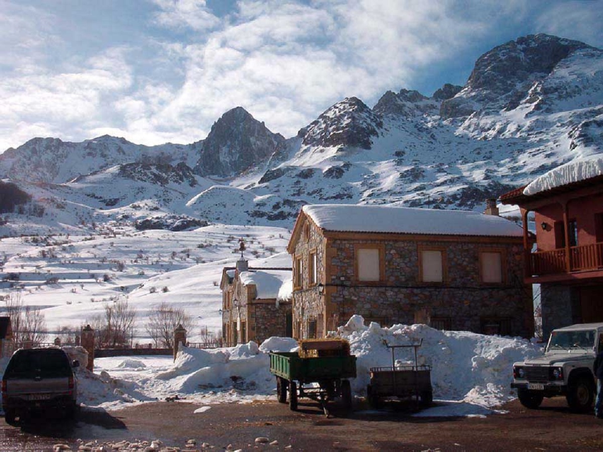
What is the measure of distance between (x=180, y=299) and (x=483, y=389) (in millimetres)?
59258

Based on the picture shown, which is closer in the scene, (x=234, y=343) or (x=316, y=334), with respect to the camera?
(x=316, y=334)

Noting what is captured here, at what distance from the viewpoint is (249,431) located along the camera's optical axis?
1293cm

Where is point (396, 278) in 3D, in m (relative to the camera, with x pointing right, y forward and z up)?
(3.85, 26.62, -2.15)

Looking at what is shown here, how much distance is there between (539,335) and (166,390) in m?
19.4

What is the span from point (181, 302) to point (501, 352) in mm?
56650

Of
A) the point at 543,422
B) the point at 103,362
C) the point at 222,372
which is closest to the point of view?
the point at 543,422

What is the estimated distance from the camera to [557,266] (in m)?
22.6

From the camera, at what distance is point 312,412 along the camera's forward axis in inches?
618

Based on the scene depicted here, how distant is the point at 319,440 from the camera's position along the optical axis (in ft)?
38.6

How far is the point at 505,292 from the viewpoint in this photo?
91.6 feet

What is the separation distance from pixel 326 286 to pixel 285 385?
864 centimetres

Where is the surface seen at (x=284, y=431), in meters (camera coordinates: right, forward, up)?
(-0.33, 12.85, -4.02)

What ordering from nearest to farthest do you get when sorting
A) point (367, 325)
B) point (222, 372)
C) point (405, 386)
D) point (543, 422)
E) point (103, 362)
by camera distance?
1. point (543, 422)
2. point (405, 386)
3. point (222, 372)
4. point (367, 325)
5. point (103, 362)

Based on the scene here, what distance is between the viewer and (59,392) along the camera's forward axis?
14.9 metres

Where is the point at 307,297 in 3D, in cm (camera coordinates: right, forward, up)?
(25, 2859, -311)

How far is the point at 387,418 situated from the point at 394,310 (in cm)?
1224

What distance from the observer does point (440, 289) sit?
27031 mm

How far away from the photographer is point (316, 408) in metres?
16.4

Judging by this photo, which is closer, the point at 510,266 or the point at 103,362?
the point at 510,266

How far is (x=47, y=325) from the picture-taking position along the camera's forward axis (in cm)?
6412

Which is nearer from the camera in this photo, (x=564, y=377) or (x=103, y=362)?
(x=564, y=377)

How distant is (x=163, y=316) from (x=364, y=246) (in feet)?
127
